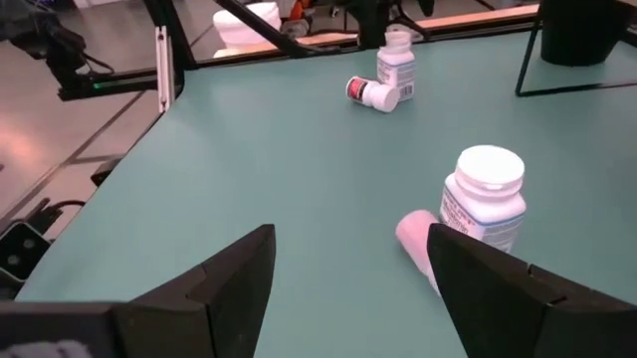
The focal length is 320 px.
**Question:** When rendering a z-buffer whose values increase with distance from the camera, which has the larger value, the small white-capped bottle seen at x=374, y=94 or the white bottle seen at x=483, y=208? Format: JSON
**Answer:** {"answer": "the small white-capped bottle"}

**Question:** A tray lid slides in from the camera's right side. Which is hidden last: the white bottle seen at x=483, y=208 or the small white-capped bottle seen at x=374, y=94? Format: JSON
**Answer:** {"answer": "the small white-capped bottle"}

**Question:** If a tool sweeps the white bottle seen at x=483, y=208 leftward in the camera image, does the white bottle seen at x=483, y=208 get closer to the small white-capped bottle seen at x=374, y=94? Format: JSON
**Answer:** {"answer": "yes"}

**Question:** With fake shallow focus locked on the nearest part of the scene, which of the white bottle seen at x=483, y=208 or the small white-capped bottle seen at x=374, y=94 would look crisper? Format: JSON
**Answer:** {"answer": "the white bottle"}

